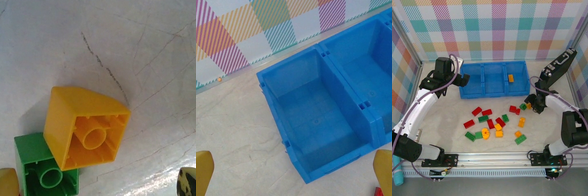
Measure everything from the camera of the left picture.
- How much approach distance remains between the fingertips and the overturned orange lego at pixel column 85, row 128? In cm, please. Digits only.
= 2.1
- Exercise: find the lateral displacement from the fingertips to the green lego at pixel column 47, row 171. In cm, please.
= left by 2.7
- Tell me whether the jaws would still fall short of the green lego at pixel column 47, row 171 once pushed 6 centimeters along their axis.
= No
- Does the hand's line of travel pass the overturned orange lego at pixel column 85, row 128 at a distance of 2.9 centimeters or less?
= Yes
